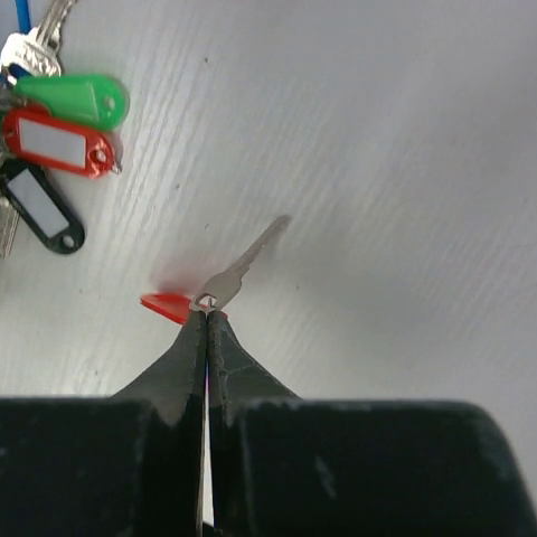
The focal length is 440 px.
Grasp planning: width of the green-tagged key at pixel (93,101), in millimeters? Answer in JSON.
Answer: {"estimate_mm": 18}
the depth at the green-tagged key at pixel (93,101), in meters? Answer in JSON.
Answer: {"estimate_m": 0.174}
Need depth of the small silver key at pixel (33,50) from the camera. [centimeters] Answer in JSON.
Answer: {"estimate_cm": 17.3}
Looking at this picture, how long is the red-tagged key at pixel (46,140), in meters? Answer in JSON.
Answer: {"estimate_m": 0.050}
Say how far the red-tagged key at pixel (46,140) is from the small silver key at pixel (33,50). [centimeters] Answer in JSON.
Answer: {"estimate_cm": 3.5}
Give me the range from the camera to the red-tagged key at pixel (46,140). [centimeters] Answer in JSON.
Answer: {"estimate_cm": 18.1}
